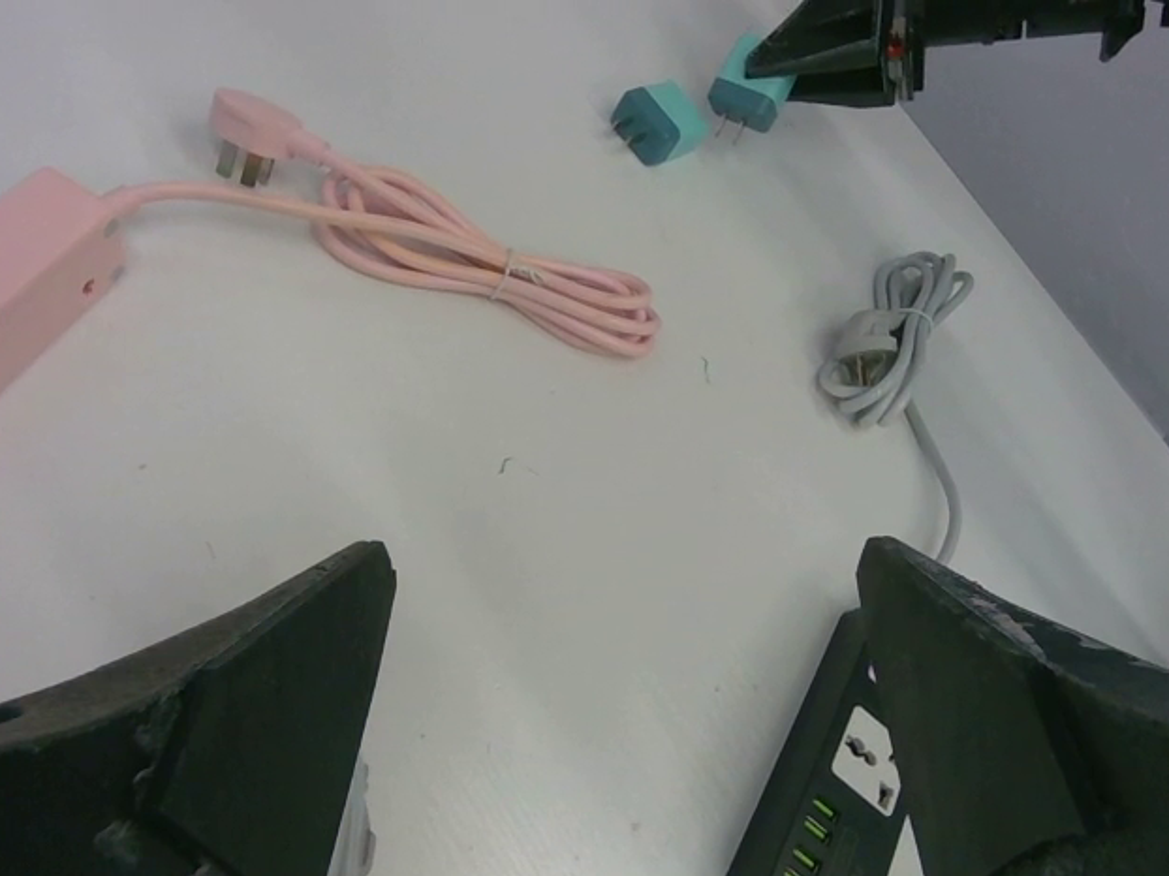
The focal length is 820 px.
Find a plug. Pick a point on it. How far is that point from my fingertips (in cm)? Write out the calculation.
Where the fingertips would meet: at (624, 555), depth ≈ 14.9 cm
Plug: at (658, 121), depth ≈ 48.0 cm
Ahead = object depth − fingertip depth = 48.0 − 14.9 = 33.1 cm
Right of the fingertips ≈ 1.6 cm
Down from the fingertips ≈ -21.6 cm
Straight-line distance = √(ahead² + right² + down²) = √(33.1² + 1.6² + (-21.6)²) = 39.6 cm
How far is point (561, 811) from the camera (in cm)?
30.8
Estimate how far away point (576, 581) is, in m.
0.352
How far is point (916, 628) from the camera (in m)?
0.120
